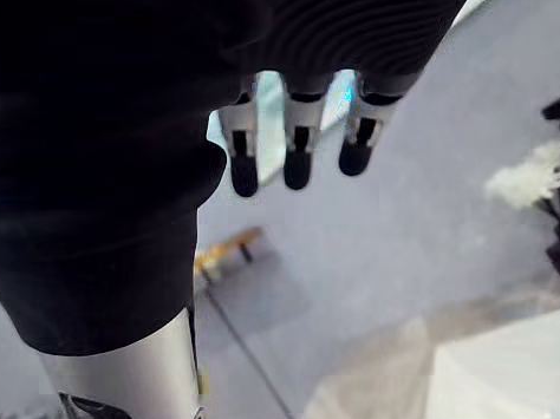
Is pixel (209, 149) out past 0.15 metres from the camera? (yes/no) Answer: No
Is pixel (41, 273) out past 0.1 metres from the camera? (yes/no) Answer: No
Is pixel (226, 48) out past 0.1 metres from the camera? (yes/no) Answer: No
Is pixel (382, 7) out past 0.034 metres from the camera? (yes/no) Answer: Yes
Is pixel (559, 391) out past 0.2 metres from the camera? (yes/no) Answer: Yes
